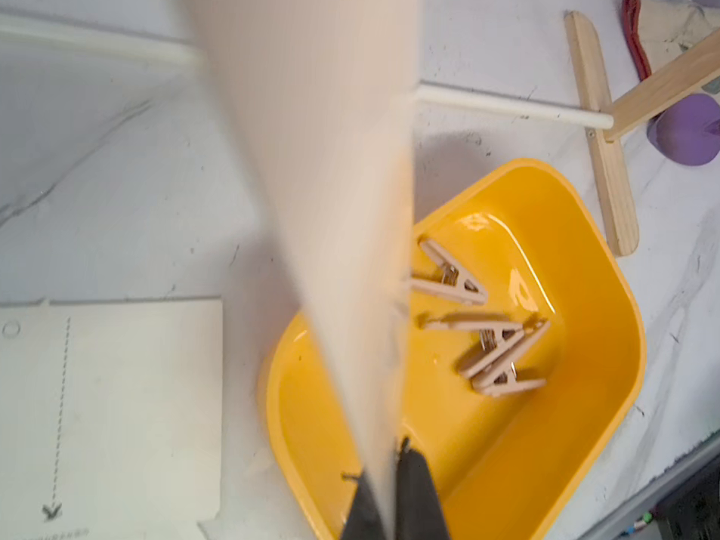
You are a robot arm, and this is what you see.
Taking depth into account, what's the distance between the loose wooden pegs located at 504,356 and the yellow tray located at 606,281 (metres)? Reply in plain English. About 0.087 m, straight-line.
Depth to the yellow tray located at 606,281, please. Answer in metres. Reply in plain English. I'd say 0.345 m.
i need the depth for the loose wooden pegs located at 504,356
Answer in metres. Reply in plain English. Roughly 0.350 m.
